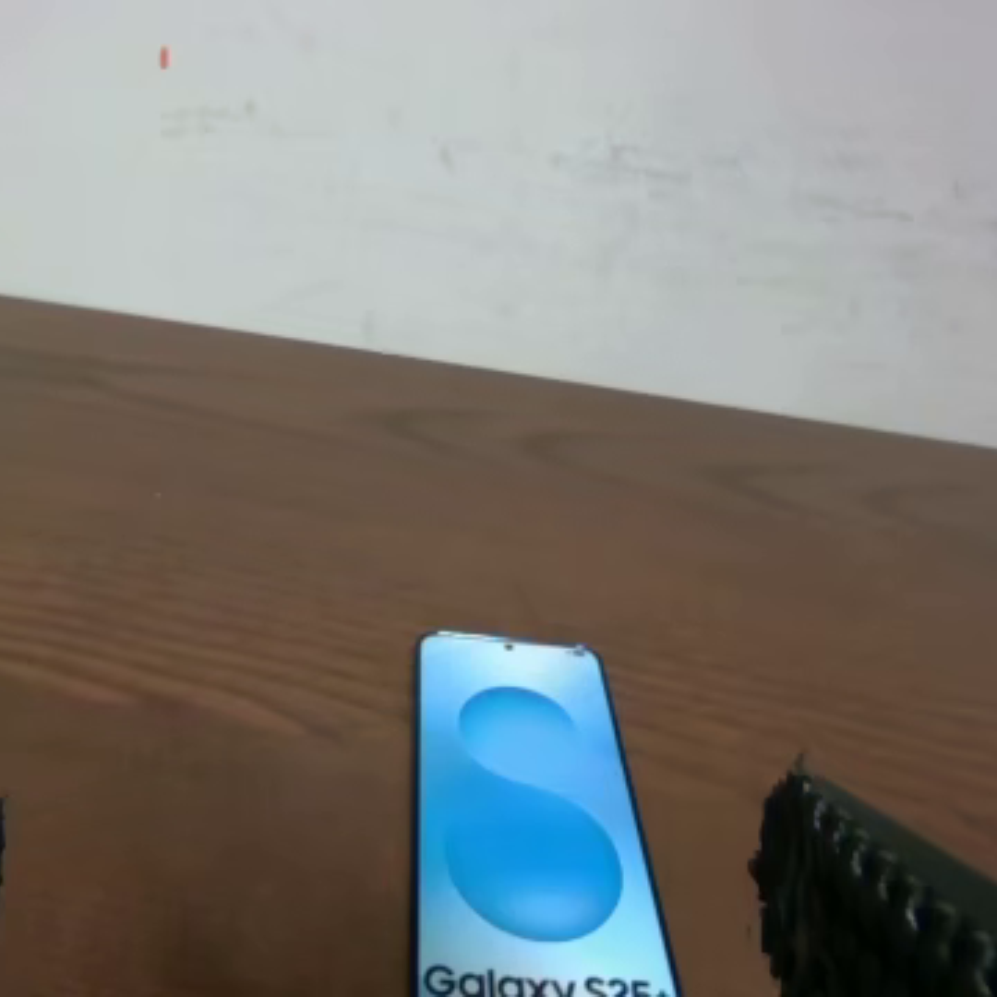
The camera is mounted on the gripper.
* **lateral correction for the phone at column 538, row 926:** right
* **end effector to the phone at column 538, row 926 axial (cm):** 10.8
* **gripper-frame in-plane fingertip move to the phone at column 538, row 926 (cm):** 4.4 to the right; 15.3 down
